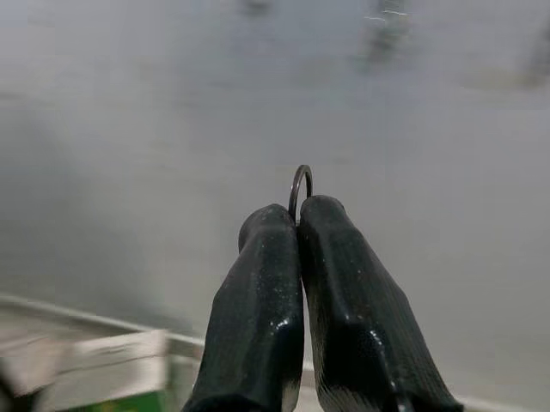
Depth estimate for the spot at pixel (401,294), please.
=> ~6.4 cm
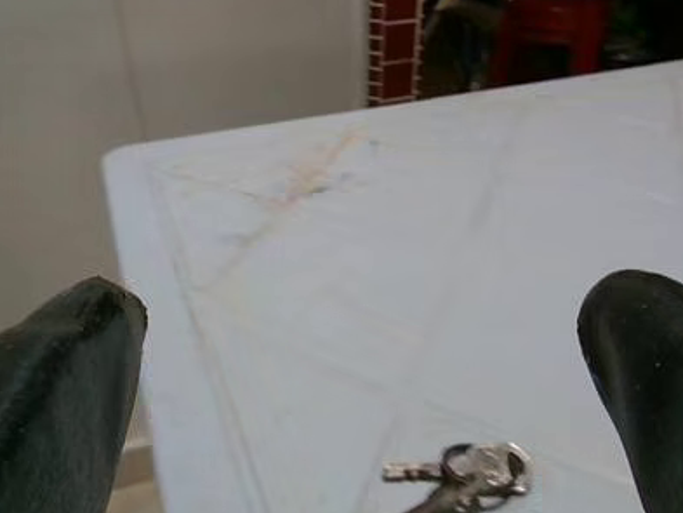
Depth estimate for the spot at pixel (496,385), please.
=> ~28.9 cm
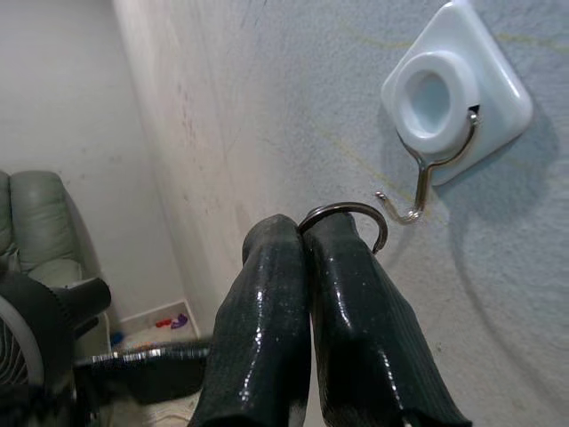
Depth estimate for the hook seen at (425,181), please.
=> ~13.1 cm
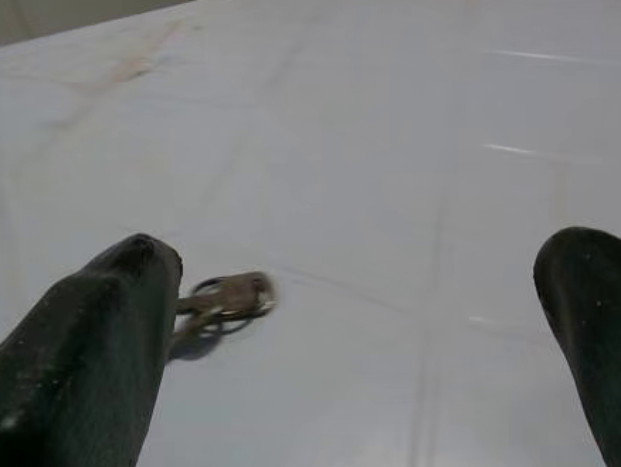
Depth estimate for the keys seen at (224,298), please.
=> ~21.8 cm
